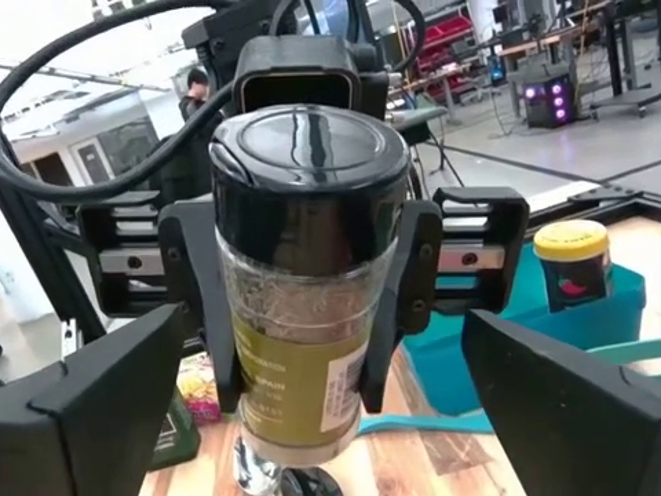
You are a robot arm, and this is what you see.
Moving forward 300 mm along where it's aimed, does the hand stay short of the teal bin @ (596, 324)? (Y/N) -> N
In end-effector terms, how much left/right and up/down until the tool tip points at the black lid? -> 5 mm to the left; 41 mm up
How far to the side of the end effector does the teal bin @ (596, 324) lie? -> 225 mm to the right
